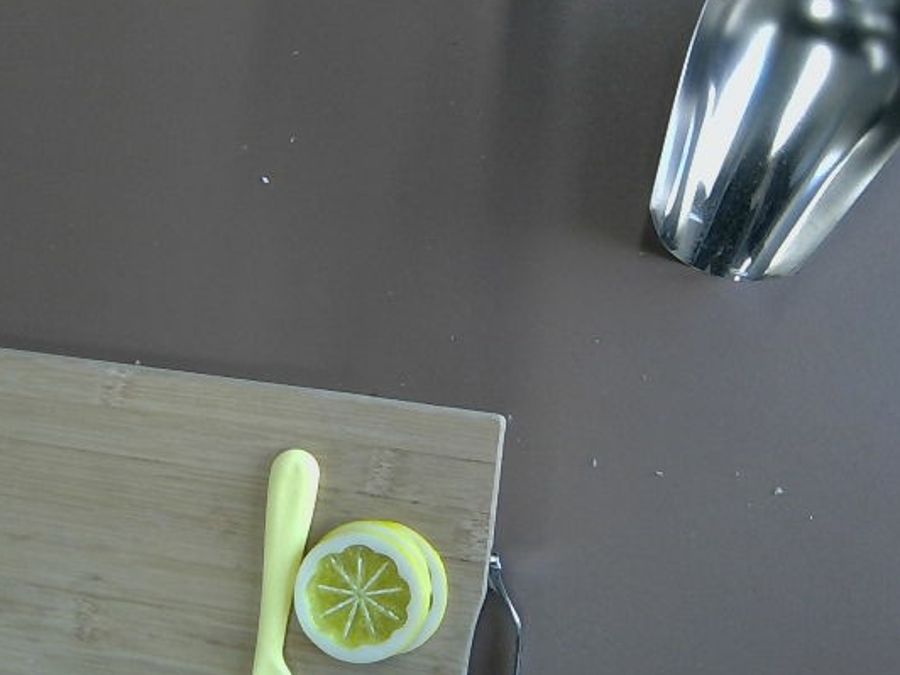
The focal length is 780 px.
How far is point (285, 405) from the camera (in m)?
0.357
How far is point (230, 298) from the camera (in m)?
0.379
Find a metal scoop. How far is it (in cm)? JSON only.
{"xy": [819, 51], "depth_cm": 32.1}
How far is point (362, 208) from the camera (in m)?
0.371
